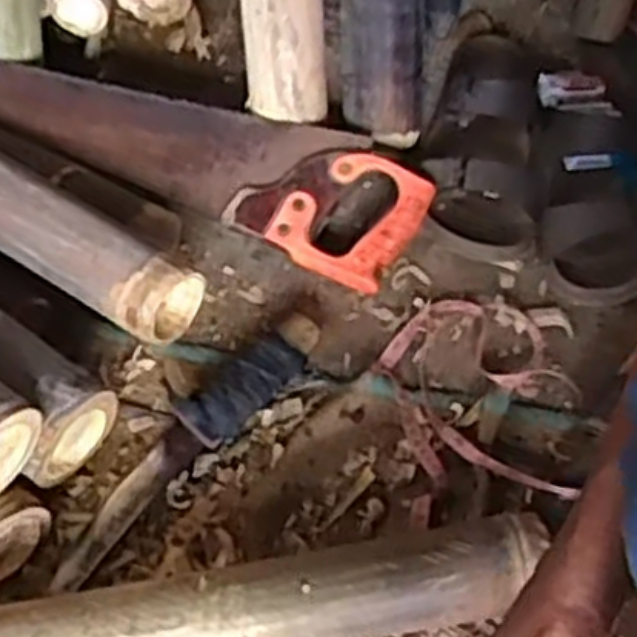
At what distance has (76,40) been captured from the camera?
0.992 meters

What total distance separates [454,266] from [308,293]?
0.128 m

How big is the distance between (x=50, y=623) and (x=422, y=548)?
23.8 cm

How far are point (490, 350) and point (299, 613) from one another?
282 millimetres

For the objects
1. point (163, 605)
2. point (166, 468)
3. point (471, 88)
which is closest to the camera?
point (163, 605)

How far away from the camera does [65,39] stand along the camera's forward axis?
0.992 metres

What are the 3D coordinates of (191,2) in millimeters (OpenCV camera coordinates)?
(-124, -312, 1004)

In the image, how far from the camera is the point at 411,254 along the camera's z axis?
862 mm

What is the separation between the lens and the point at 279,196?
854 millimetres

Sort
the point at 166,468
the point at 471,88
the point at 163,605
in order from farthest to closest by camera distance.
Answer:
the point at 471,88, the point at 166,468, the point at 163,605

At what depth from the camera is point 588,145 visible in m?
0.867

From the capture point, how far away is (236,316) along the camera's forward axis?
0.843 metres

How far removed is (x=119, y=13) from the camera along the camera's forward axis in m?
1.034

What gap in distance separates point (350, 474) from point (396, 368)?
0.099m

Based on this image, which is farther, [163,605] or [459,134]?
[459,134]

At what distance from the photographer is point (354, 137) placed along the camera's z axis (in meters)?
0.879

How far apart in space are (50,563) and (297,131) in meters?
0.407

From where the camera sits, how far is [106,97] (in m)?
0.891

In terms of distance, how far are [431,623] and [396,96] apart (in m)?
0.436

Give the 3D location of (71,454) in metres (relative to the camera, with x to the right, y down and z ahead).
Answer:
(-0.177, 0.098, 0.741)

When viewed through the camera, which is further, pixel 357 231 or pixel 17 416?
pixel 357 231

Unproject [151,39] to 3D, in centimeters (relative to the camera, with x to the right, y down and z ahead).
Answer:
(-16.6, -27.9, 101.9)
